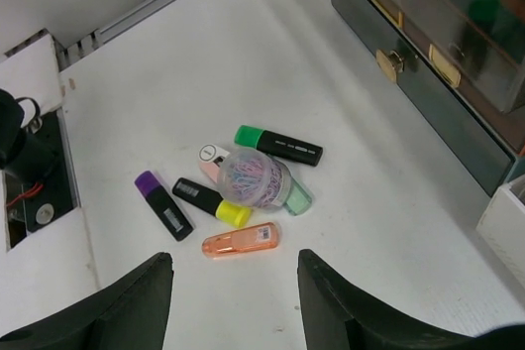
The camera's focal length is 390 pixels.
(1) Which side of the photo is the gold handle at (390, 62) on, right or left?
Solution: right
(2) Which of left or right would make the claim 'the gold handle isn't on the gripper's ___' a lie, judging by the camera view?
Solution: right
